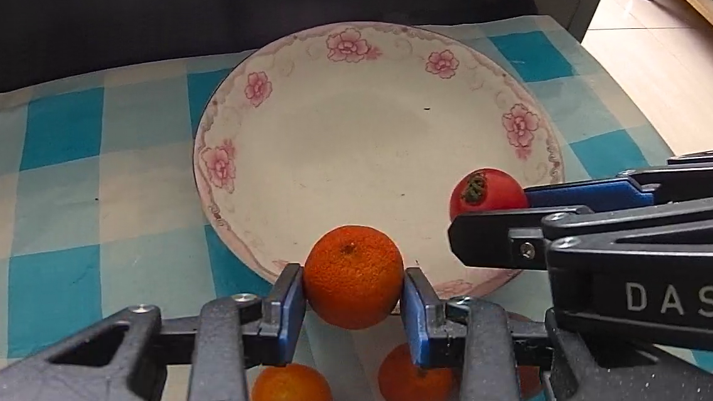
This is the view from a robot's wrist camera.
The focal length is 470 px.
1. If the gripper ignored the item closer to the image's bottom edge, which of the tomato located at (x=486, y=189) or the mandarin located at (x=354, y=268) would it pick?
The tomato
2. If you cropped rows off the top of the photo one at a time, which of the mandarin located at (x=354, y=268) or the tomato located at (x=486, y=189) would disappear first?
The tomato
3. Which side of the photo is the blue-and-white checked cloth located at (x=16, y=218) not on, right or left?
Right
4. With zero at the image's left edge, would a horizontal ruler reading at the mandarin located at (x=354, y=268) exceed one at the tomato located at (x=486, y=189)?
No
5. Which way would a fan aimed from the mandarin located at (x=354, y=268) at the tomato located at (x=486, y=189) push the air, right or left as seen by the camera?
Right
